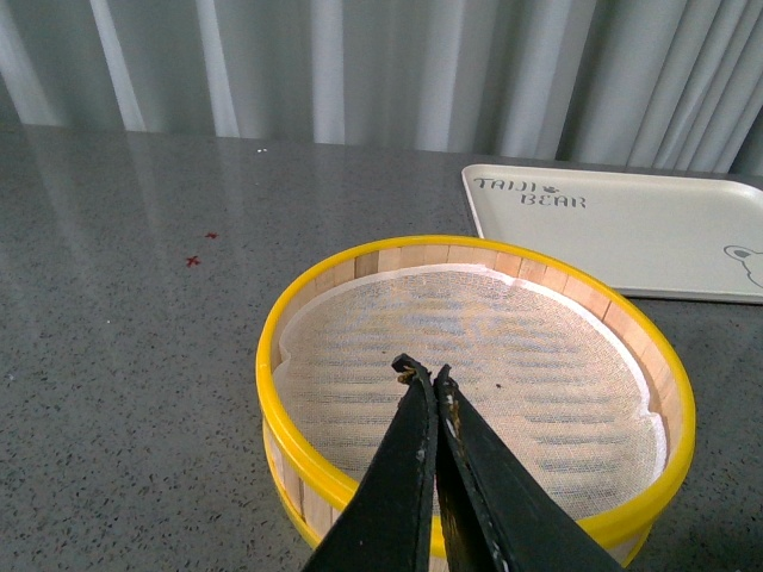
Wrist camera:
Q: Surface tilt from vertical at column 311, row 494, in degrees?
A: Approximately 2°
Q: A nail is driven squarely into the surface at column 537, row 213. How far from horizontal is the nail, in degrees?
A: Approximately 90°
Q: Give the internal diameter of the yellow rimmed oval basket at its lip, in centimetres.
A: Approximately 20.9 centimetres
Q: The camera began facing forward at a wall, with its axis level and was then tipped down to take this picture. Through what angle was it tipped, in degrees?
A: Approximately 34°
